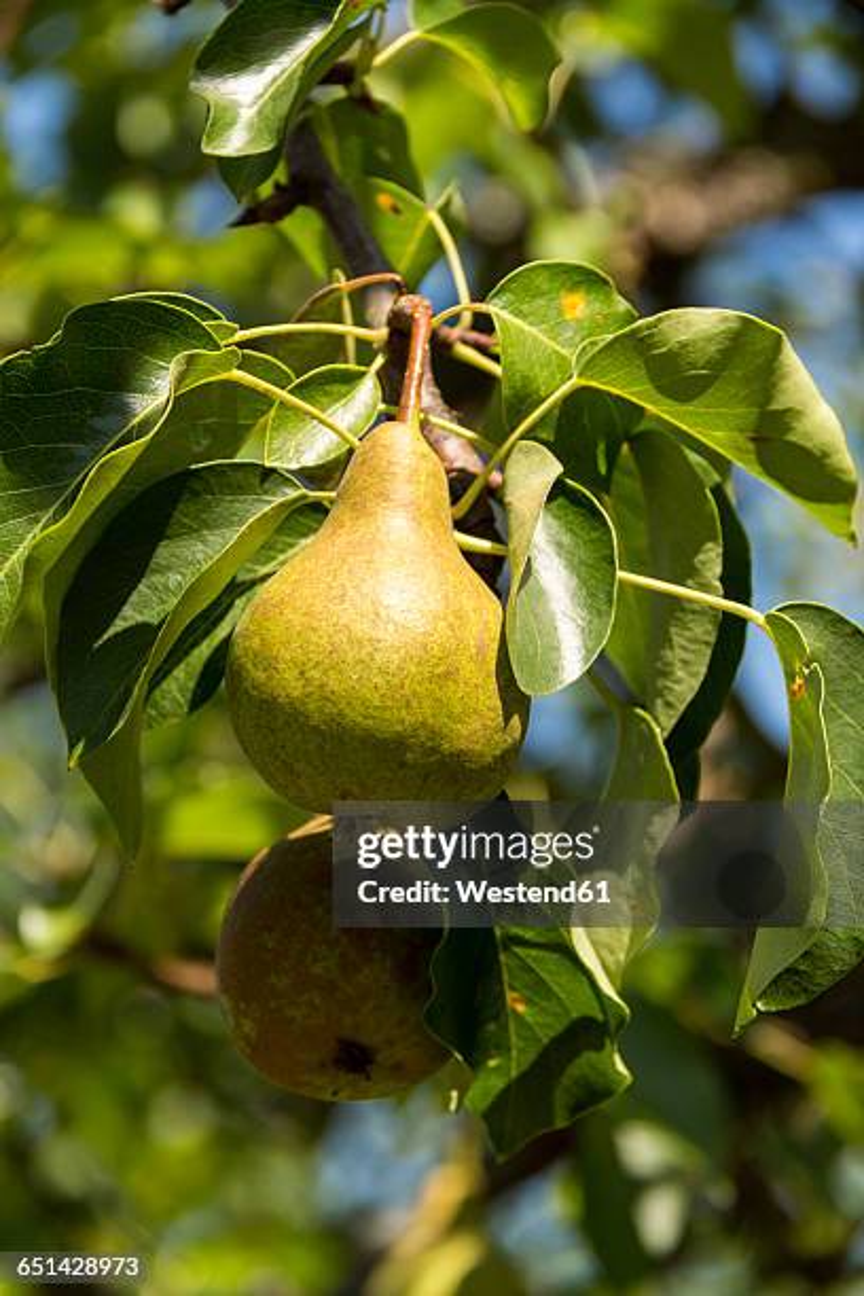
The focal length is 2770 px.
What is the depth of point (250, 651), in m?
0.666
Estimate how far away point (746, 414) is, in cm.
70.6
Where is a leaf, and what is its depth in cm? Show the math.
Location: (153, 608)
Opposite edges: (77, 757), (225, 464)
Size in the image = √((225 − 77)² + (757 − 464)²) = 328 px
Actual size ≈ 8.2 cm
Distance from the camera = focal length × actual size ÷ size in the image = 2770 × 8.2 ÷ 328 = 69.2 cm
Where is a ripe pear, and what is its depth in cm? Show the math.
Location: (380, 651)
Opposite edges: (371, 799), (392, 422)
Size in the image = √((392 − 371)² + (799 − 422)²) = 378 px
Actual size ≈ 9.0 cm
Distance from the camera = focal length × actual size ÷ size in the image = 2770 × 9.0 ÷ 378 = 66.0 cm
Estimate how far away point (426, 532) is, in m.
0.686
